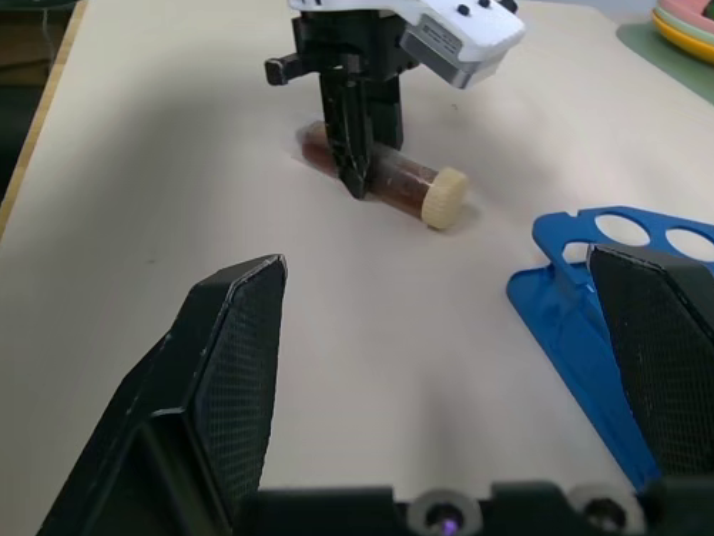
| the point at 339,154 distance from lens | 32.2 cm. |
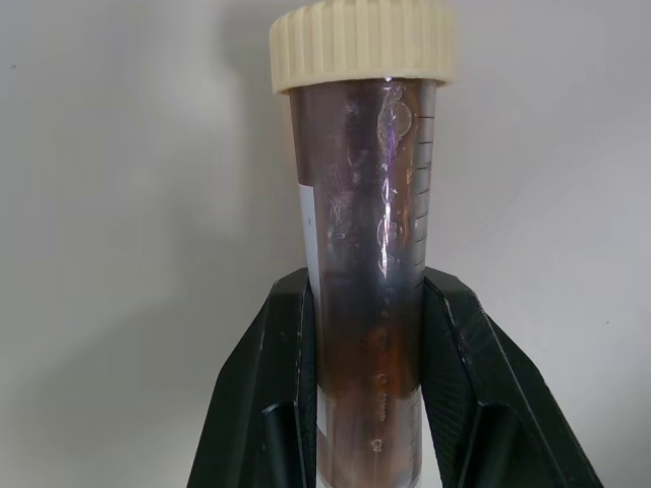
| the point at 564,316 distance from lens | 11.3 cm. |
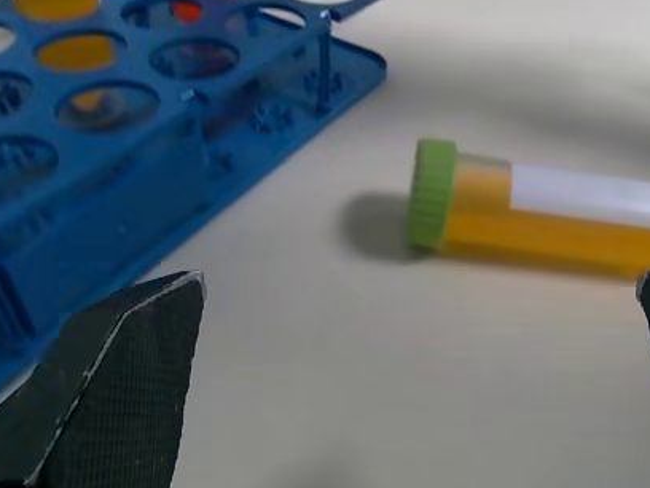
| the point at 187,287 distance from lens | 9.4 cm. |
